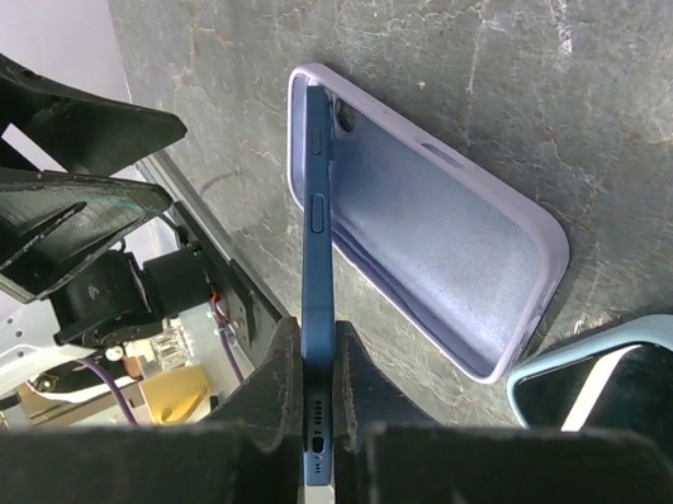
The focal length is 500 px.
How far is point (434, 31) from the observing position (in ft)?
0.538

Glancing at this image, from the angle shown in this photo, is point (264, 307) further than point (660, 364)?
Yes

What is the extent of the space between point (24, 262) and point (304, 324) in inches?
7.10

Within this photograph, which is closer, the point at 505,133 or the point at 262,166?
the point at 505,133

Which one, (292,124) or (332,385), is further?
(292,124)

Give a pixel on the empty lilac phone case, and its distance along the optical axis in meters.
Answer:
(434, 246), 0.202 meters

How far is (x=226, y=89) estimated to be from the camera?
0.338 meters

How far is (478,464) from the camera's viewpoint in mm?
33

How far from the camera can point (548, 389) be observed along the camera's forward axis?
157mm

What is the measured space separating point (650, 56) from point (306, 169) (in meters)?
0.094

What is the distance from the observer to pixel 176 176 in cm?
54.8

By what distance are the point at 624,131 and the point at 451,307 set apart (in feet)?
0.328

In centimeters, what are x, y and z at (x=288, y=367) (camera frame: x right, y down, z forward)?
(-1.0, 2.4, 10.2)

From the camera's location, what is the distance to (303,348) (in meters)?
0.111

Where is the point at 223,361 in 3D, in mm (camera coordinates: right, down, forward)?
(-153, 148, 666)

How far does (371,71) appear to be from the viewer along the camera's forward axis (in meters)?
0.199

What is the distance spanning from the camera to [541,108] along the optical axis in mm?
140

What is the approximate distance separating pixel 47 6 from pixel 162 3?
29.0 centimetres
